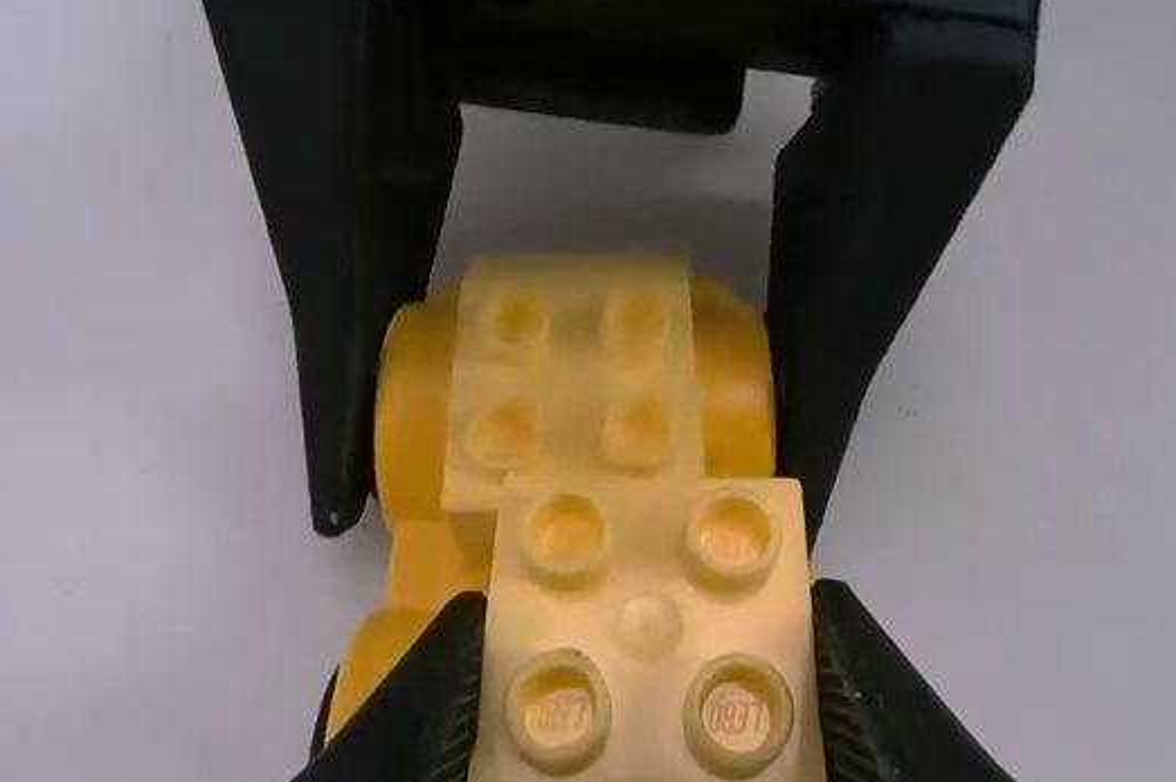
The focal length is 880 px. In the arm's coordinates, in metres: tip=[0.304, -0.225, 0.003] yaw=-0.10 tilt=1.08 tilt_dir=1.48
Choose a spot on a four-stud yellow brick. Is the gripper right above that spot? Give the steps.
Four-stud yellow brick: pixel (648, 675)
Where the gripper would land: (648, 639)
Error right in the picture ≈ 0.001 m
Error up in the picture ≈ -0.007 m
Picture right, in the arm's axes = (cos(yaw), sin(yaw)) = (cos(-0.10), sin(-0.10)) = (0.995, -0.100)
Picture up, in the arm's axes = (-sin(yaw), cos(yaw)) = (0.100, 0.995)
Move = error right · picture right + error up · picture up = 0.001 · (0.995, -0.100) + (-0.007) · (0.100, 0.995) = (0.000, -0.007) m
New position = tip + move = (0.304, -0.225) + (0.000, -0.007) = (0.304, -0.232) m
Distance to move = √(0.000² + (-0.007)²) = 0.007 m
Lined up (within 0.02 m)? 0.007 < 0.02, so yes
